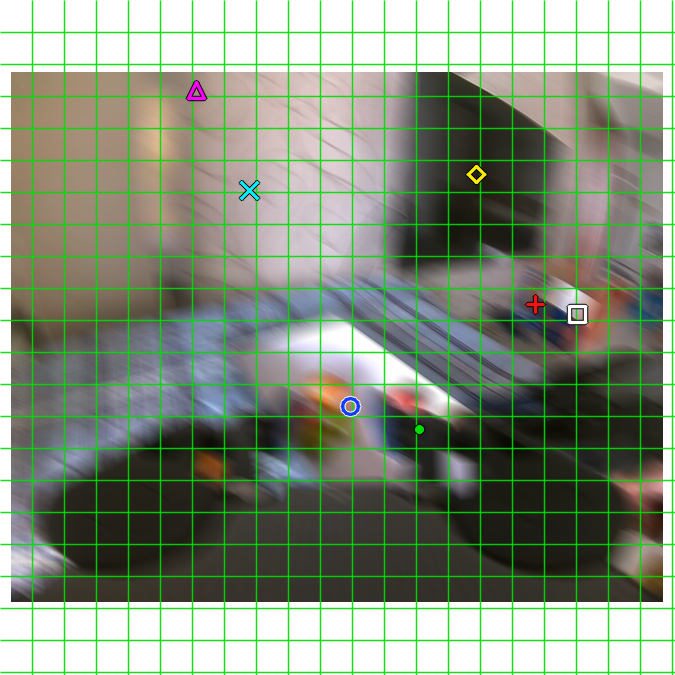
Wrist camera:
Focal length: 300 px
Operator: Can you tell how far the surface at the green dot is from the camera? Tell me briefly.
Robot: Close to 0.093 metres.
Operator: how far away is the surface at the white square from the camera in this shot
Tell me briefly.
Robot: 1.015 metres, roughly.
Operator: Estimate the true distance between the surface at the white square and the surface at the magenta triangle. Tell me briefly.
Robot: Estimated: 1.486 metres.
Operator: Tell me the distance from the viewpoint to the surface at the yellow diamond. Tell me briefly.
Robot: Depth: 0.692 metres.
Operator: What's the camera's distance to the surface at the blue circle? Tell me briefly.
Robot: About 0.326 metres from the camera.
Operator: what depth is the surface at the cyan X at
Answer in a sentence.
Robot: The surface at the cyan X sits about 0.535 metres away.
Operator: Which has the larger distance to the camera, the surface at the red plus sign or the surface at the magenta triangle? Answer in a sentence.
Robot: The surface at the red plus sign is the farther one.
